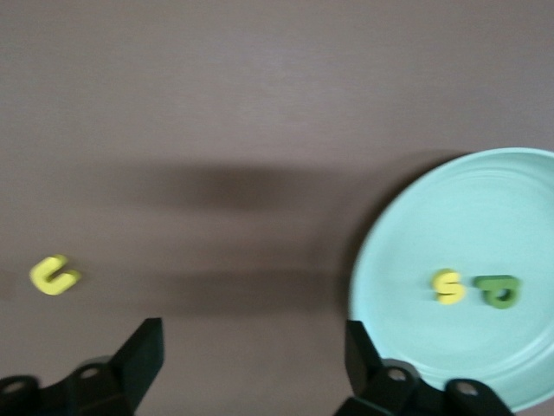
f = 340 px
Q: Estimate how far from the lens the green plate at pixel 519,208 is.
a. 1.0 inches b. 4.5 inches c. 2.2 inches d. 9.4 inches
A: d. 9.4 inches
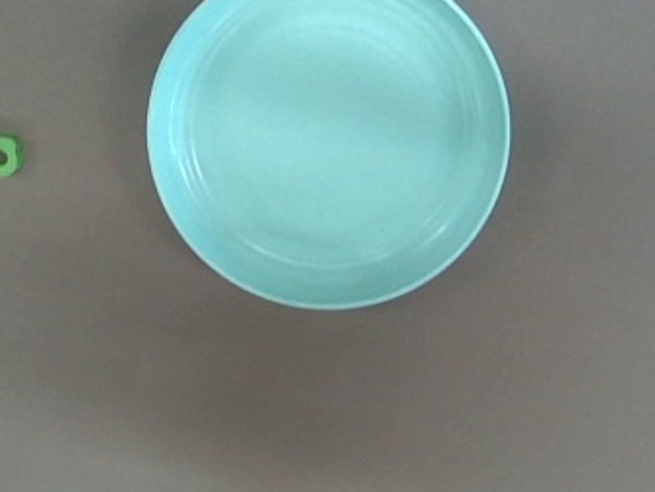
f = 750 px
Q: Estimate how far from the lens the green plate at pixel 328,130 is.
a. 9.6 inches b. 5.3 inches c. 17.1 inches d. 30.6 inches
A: c. 17.1 inches
